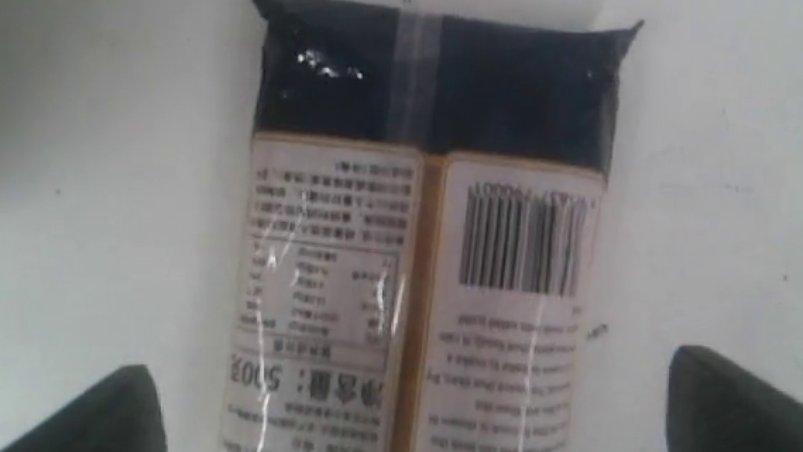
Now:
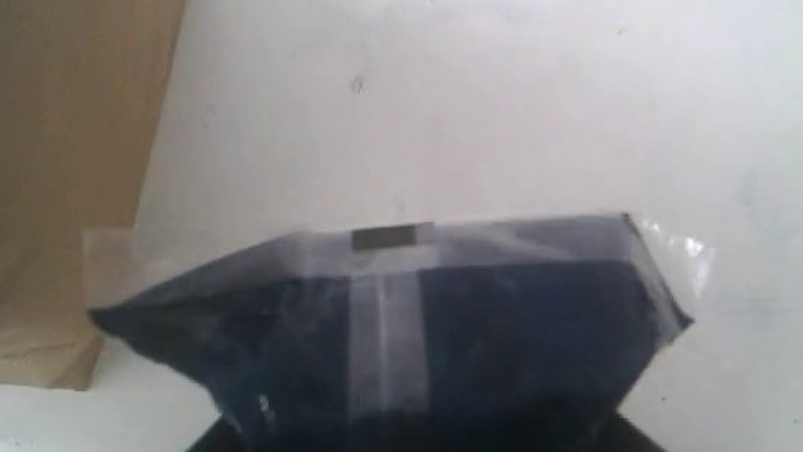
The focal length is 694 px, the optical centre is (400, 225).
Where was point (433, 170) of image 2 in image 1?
out of view
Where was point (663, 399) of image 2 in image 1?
[786, 278]
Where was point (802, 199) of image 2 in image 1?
out of view
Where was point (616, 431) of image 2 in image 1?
on the gripper
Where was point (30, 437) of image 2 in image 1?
out of view
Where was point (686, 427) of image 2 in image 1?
out of view
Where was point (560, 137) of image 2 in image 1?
out of view
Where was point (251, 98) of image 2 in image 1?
out of view
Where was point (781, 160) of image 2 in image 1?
out of view
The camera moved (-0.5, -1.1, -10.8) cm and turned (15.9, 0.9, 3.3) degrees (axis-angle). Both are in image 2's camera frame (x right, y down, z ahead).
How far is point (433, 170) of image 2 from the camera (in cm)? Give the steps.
Same point in image 1: out of view, so can't triangulate
Depth by eye ≈ 30.8 cm
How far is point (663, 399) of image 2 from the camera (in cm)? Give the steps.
Same point in image 1: (786, 278)
Lens distortion: small
With the camera's turn undone = (786, 278) rotated by (-15.9, -0.9, -3.3) degrees = (802, 456)
Parallax in x = 802 - 663 = 139 px
Pixels from centre = 802 - 400 = 402 px
Depth = (focal length * move right - pixels from centre * move ahead) / parallax = (694 * (-0.5) - 402 * (-10.8)) / 139 = (-347 - (-4341.6)) / 139 = 3994.6 / 139 = 28.7 cm
